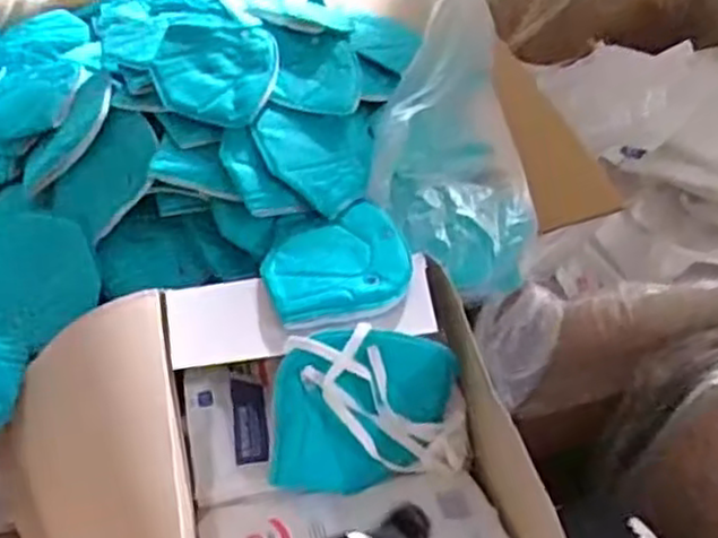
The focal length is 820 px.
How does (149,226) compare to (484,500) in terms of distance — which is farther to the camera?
(149,226)

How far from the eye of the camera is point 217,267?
1.998ft

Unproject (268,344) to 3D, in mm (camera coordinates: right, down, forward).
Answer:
(-59, 49, 529)

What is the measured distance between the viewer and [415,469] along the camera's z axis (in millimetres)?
533

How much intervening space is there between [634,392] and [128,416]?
39.7 centimetres

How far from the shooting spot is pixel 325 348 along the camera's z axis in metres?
0.517

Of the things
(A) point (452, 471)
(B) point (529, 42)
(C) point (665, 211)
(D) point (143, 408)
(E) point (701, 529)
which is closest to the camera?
(D) point (143, 408)

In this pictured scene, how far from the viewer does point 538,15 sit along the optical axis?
0.956 metres

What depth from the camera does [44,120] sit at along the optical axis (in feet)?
2.351

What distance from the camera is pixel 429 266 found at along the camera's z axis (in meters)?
0.584

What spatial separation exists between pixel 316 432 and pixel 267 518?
0.201 ft

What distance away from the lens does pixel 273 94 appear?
0.653 m

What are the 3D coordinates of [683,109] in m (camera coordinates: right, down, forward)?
(0.323, -0.159, 0.819)

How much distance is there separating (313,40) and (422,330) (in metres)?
0.300

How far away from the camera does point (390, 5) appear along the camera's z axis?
860 mm

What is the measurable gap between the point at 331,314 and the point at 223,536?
0.155m

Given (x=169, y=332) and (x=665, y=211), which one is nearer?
(x=169, y=332)

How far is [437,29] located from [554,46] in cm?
34.8

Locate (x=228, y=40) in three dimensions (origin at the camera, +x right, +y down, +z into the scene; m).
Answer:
(-0.108, -0.189, 0.672)

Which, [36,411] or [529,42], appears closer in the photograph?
[36,411]

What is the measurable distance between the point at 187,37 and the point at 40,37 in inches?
12.26

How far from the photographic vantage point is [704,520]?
0.590 m

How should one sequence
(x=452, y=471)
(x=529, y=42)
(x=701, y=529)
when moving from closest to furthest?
(x=452, y=471)
(x=701, y=529)
(x=529, y=42)
